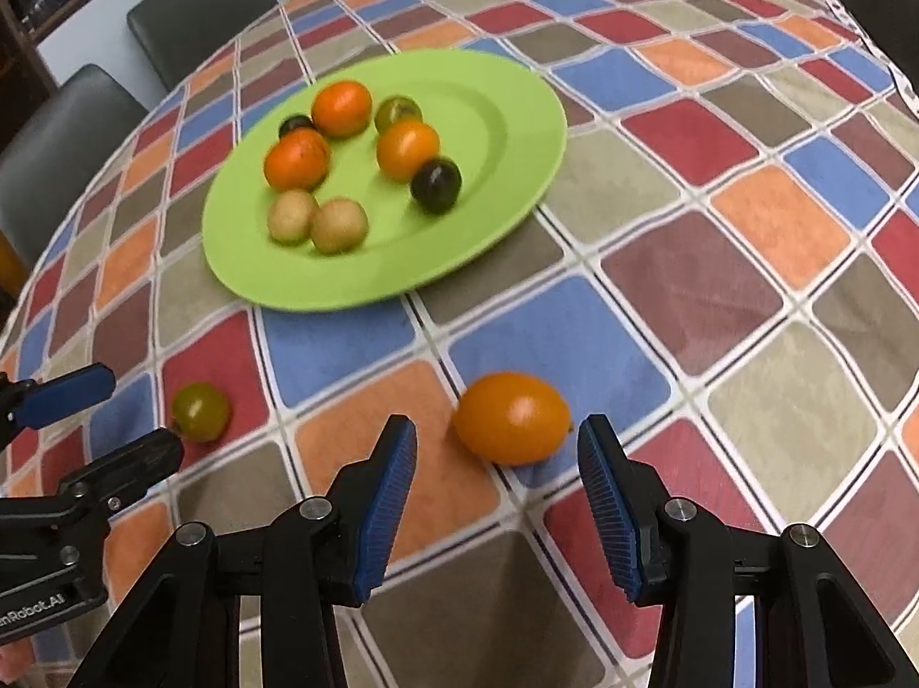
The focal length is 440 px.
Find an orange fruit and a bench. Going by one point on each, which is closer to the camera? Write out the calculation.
Orange fruit: at (513, 417), depth ≈ 13.5 cm
Bench: at (776, 214), depth ≈ 19.6 cm
Depths: 13.5 < 19.6
Answer: orange fruit
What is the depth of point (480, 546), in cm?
13.7
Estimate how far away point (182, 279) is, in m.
0.221
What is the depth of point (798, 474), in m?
0.132
